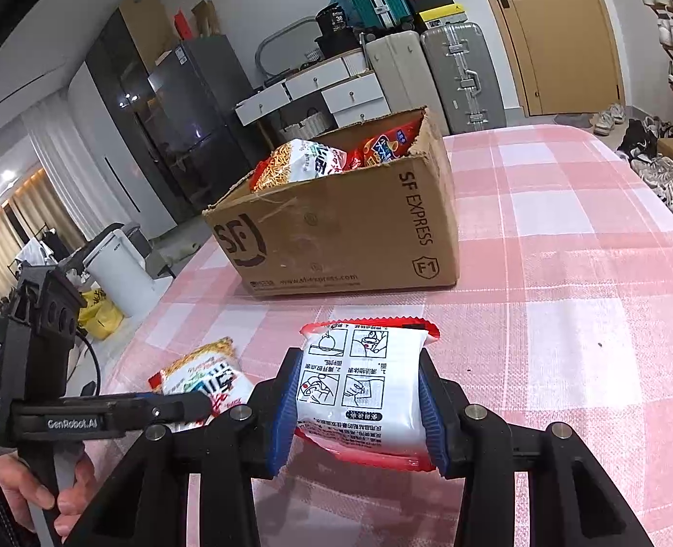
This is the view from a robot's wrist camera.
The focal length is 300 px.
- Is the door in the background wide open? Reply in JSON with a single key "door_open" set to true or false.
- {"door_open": false}
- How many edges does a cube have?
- 12 edges
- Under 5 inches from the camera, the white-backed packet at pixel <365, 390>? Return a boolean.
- true
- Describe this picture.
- A gripper holds a packet above a checked tablecloth, with another packet and an open cardboard box of packets nearby, in a room with suitcases and furniture behind.
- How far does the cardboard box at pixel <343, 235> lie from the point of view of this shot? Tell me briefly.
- 7.7 inches from the camera.
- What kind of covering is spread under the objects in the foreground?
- A pink and white checked cloth
